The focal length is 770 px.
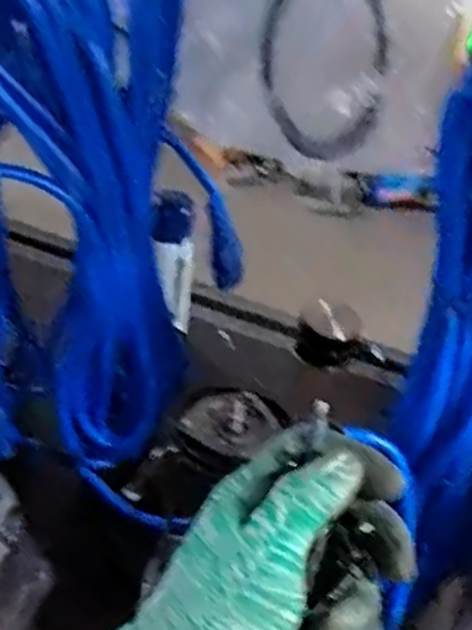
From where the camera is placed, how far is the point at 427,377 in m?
0.406

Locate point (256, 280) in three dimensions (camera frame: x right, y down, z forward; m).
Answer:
(0.030, -0.051, 1.197)

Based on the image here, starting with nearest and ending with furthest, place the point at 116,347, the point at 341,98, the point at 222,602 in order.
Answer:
the point at 222,602, the point at 341,98, the point at 116,347

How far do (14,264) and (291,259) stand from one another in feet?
2.324

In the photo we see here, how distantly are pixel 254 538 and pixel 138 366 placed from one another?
254 millimetres

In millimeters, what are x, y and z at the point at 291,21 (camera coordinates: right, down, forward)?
(25, -138, 384)

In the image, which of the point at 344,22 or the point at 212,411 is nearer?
the point at 344,22

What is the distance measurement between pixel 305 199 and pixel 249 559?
3.077 ft

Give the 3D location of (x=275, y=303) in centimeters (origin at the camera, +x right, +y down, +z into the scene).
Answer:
(6.0, -1.5, 122.2)

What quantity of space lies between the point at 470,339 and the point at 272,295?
2.737ft

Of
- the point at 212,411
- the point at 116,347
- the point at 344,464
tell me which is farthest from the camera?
the point at 212,411

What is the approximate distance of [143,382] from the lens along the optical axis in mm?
553

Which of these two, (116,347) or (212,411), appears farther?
(212,411)

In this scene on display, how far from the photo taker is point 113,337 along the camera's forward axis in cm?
52.3

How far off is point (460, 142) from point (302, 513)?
16.7cm

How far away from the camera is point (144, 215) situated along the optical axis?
0.483 metres

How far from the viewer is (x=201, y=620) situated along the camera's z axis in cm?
29.8

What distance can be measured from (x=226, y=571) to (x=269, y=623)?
0.084ft

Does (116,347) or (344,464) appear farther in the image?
(116,347)

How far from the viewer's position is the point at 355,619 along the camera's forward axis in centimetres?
32.3

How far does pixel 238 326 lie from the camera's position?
1.242m

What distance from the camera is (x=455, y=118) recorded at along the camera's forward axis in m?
0.334

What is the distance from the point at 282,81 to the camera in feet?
1.296
